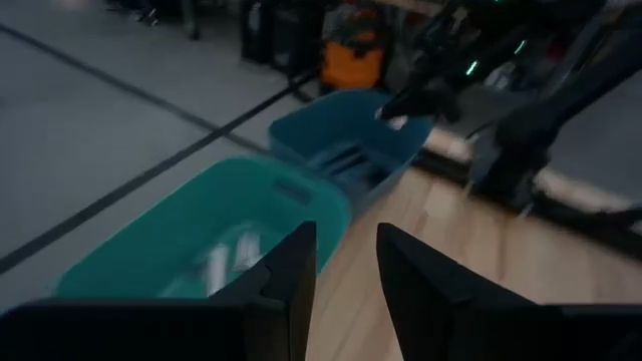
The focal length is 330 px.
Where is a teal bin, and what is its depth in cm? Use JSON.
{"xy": [222, 221], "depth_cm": 45.6}
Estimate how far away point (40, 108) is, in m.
2.047
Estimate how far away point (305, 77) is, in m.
2.879
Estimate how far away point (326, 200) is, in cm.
41.1
